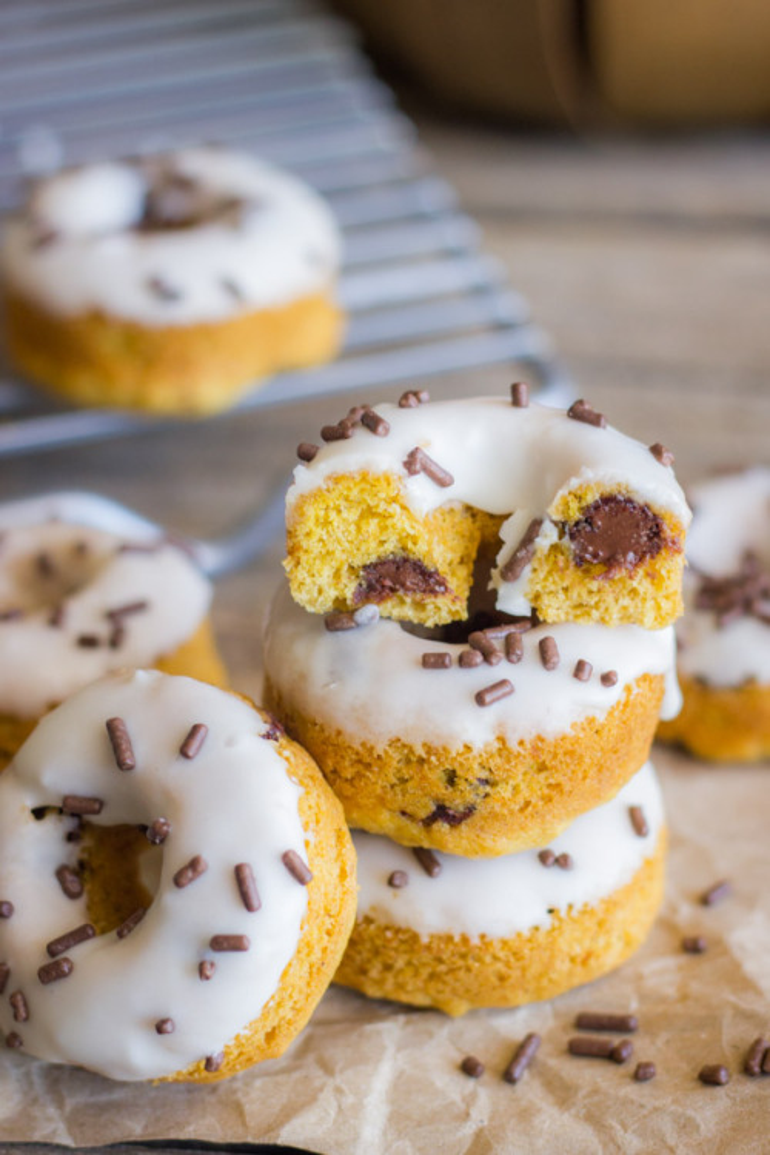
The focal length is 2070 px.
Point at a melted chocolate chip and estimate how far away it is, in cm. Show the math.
Location: (616, 533)
Endpoints: (570, 538), (664, 528)
Span in the image = sqrt((664 - 570)^2 + (538 - 528)^2) = 95 px
Real span: about 1.7 cm
Distance from the camera = focal length * real span / span in the image = 2070 * 1.7 / 95 = 37.0 cm
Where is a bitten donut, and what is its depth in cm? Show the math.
Location: (468, 721)
Endpoints: (268, 706), (653, 733)
Span in the image = sqrt((653 - 268)^2 + (733 - 706)^2) = 386 px
Real span: about 7.2 cm
Distance from the camera = focal length * real span / span in the image = 2070 * 7.2 / 386 = 38.6 cm
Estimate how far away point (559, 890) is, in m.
0.411
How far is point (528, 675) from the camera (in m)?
0.379
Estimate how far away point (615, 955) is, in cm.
42.4
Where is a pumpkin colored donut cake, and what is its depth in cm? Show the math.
Location: (487, 496)
Endpoints: (287, 502), (687, 524)
Span in the image = sqrt((687 - 287)^2 + (524 - 502)^2) = 401 px
Real span: about 7.3 cm
Distance from the camera = focal length * real span / span in the image = 2070 * 7.3 / 401 = 37.7 cm
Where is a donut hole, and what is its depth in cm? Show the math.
Location: (117, 872)
Endpoints: (116, 826), (116, 927)
Span in the image = 927 - 826 = 101 px
Real span: about 2.0 cm
Distance from the camera = focal length * real span / span in the image = 2070 * 2.0 / 101 = 41.0 cm
